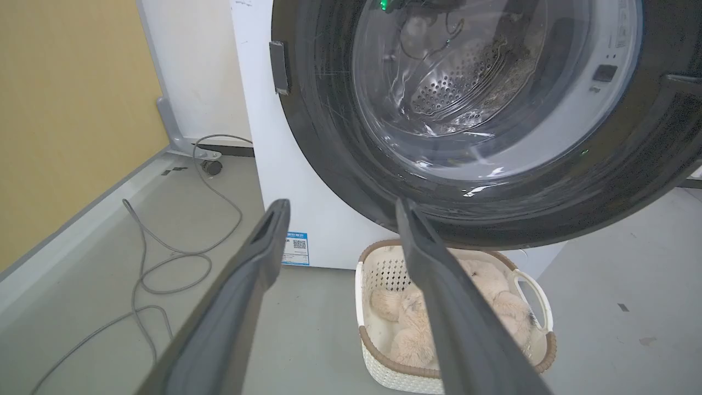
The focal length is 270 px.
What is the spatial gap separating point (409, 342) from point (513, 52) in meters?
0.49

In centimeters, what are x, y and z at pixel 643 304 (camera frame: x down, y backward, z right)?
(28.0, -60.8, 71.8)

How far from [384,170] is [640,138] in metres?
0.35

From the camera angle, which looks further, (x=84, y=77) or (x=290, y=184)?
(x=84, y=77)

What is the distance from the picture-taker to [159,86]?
0.92 meters

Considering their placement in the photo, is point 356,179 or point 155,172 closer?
point 356,179

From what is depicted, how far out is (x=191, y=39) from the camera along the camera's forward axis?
855 millimetres

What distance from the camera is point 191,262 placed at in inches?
26.69

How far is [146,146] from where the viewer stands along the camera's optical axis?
2.943 ft

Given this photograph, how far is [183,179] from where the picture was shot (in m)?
0.97

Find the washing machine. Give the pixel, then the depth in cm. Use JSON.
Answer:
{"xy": [258, 136], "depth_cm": 43.6}

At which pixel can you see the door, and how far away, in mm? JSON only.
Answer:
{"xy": [329, 143], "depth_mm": 402}

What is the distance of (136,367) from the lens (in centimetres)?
48.0

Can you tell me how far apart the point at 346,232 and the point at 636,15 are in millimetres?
542

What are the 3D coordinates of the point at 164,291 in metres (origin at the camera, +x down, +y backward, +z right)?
(0.236, -0.611, -0.431)

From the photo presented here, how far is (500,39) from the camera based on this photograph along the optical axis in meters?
0.38

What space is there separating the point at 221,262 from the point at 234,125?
1.872ft

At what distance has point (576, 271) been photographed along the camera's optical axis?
688 millimetres
